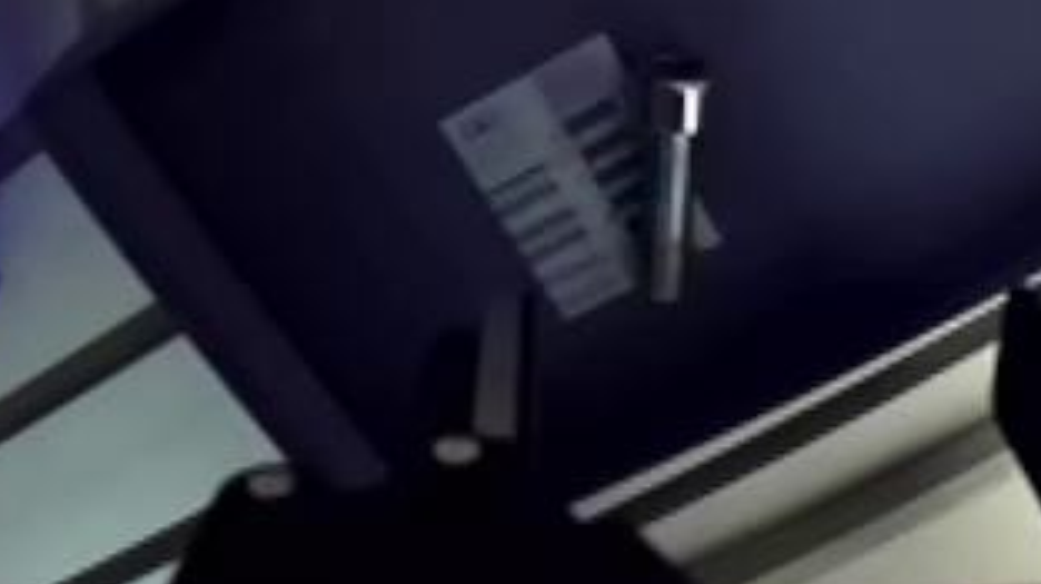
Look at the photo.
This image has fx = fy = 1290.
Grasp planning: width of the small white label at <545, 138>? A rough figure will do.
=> 3 centimeters
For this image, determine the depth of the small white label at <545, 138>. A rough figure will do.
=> 24 centimeters
